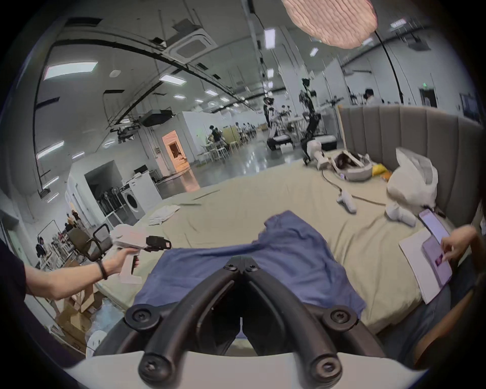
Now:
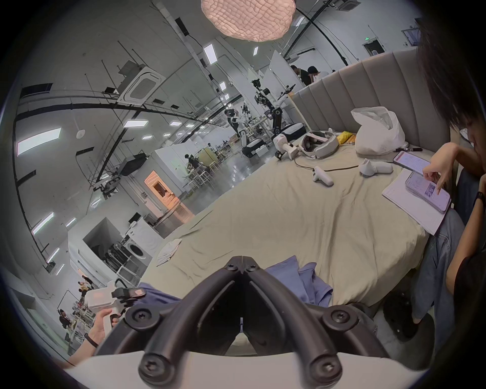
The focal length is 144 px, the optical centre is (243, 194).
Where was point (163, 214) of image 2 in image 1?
[170, 174]
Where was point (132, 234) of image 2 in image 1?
[132, 184]
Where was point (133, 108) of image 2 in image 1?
[175, 64]
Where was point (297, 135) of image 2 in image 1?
[328, 147]
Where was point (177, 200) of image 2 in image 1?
[187, 165]
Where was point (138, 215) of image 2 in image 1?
[145, 168]
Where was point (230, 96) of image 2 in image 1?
[273, 85]
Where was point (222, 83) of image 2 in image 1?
[271, 70]
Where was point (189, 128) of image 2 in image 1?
[222, 102]
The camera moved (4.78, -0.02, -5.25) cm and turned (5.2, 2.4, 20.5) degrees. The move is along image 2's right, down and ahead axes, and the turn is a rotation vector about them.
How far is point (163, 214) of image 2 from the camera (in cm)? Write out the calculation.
Match in image 1: (170, 174)
Lens distortion: too large to triangulate
Estimated depth ~ 752.8 cm
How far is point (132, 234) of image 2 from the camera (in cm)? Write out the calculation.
Match in image 1: (132, 184)
Lens distortion: too large to triangulate
Estimated depth ~ 218.0 cm
